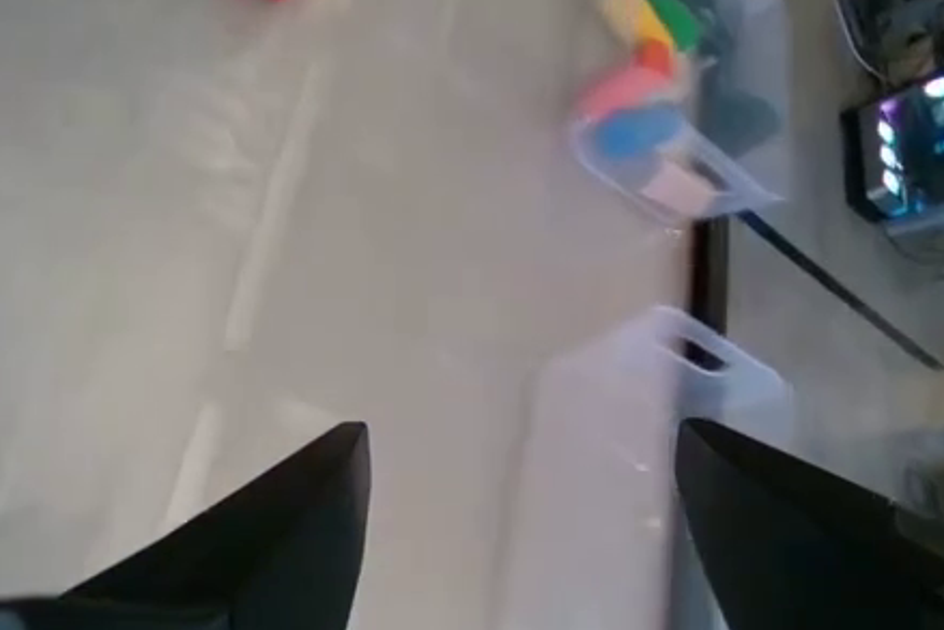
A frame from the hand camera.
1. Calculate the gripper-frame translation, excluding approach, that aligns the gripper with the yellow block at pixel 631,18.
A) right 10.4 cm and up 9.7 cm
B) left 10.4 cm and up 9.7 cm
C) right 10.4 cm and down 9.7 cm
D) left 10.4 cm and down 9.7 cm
A
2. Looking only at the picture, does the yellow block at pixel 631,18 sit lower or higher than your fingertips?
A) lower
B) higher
B
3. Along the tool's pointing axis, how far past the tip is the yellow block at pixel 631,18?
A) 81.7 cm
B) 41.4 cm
B
